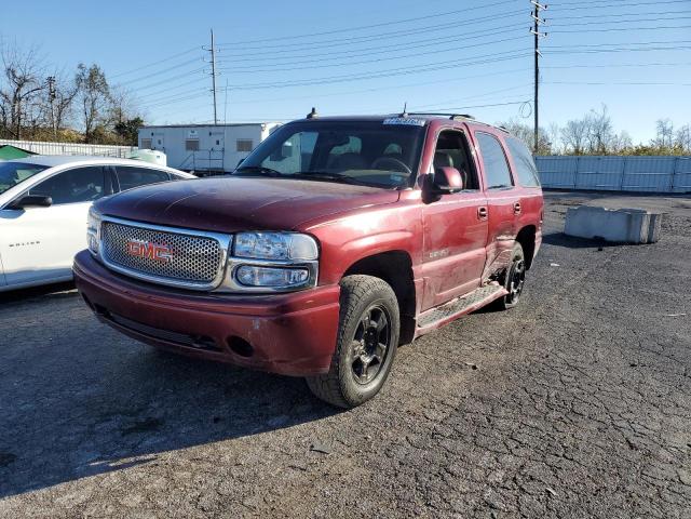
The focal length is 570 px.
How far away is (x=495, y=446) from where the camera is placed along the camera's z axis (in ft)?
10.6

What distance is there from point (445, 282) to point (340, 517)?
2.23 m

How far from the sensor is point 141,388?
151 inches

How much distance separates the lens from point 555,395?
4.01 metres

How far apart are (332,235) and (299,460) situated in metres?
1.22

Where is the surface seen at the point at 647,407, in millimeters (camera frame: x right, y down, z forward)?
(2062, 1007, 3875)

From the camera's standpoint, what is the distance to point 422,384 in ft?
13.5

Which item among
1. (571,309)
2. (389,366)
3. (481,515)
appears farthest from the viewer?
(571,309)

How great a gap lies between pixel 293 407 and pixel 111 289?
1339mm

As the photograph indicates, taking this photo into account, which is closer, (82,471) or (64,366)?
(82,471)

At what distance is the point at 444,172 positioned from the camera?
4.02 metres

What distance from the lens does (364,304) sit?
133 inches

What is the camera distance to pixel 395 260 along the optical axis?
3.86 meters

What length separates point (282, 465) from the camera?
2.97 meters

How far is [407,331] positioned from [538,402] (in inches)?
39.5

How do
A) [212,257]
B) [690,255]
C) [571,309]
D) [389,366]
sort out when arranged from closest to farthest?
[212,257], [389,366], [571,309], [690,255]

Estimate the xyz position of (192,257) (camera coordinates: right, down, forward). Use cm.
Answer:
(-85, -1, 315)

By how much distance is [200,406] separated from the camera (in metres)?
3.61

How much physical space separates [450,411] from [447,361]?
96 cm

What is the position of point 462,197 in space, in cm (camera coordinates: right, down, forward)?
(95, -50, 461)

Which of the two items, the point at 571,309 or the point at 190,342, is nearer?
the point at 190,342

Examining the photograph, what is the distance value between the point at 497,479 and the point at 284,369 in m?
1.24

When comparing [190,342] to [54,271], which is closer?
[190,342]
